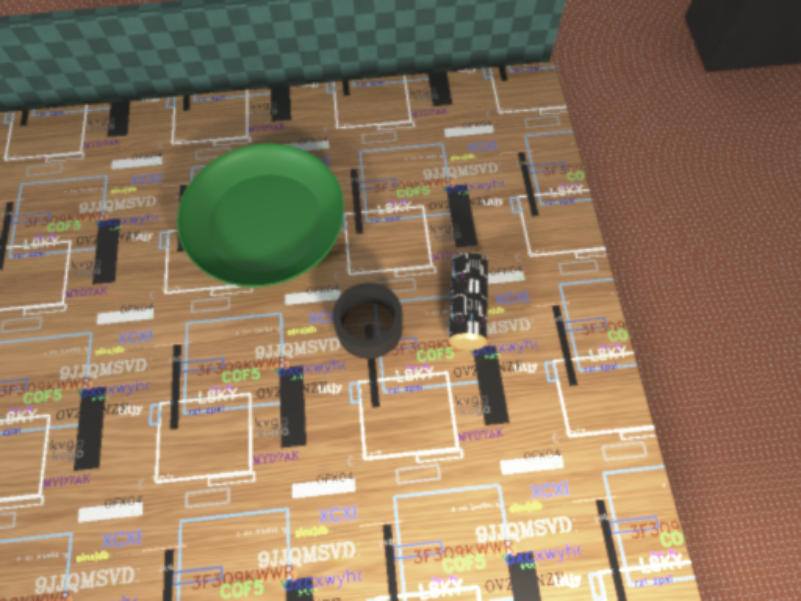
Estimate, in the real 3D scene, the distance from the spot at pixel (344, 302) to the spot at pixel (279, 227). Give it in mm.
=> approx. 187 mm
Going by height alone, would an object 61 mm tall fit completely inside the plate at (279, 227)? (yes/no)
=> no
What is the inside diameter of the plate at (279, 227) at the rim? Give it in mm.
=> approx. 247 mm
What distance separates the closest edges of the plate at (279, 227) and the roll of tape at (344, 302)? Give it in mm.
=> approx. 67 mm
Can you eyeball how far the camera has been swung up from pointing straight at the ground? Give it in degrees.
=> approx. 24 degrees
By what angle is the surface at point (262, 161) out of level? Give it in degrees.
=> approx. 34 degrees
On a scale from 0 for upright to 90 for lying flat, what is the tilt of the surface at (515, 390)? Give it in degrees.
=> approx. 90 degrees
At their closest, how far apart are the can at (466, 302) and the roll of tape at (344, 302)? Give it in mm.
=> approx. 65 mm
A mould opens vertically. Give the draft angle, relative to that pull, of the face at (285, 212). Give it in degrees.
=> approx. 90 degrees
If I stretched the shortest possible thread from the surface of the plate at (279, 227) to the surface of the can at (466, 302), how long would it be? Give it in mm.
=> approx. 171 mm
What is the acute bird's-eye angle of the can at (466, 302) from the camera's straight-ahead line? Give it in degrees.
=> approx. 6 degrees
